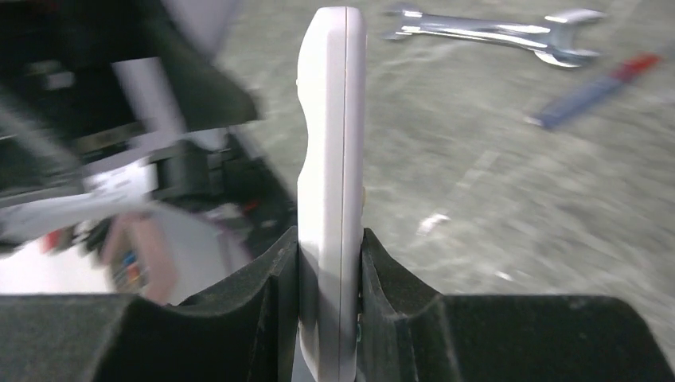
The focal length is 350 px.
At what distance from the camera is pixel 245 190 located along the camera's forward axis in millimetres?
514

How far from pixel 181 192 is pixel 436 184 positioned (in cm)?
30.6

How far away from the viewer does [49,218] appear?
1.380 feet

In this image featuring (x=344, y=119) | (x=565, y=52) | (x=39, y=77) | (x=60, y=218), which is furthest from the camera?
(x=60, y=218)

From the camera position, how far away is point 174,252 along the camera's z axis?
2.309 ft

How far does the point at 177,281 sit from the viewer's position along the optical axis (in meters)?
0.689

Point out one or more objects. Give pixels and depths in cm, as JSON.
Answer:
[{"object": "wrench", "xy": [493, 32], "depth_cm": 32.6}]

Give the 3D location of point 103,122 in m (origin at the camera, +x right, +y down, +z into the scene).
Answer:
(-0.140, -0.039, 0.198)

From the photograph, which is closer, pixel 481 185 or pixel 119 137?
pixel 119 137

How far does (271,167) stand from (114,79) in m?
0.327

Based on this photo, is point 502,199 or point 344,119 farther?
point 502,199

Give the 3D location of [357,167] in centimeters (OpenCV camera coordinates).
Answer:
(0.4, -0.7, 10.6)

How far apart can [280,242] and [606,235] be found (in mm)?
275

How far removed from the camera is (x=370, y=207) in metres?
0.411

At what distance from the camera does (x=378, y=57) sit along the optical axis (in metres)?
0.412

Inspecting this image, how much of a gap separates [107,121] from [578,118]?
345 mm

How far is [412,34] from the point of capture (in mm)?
385

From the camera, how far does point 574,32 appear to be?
0.289 metres
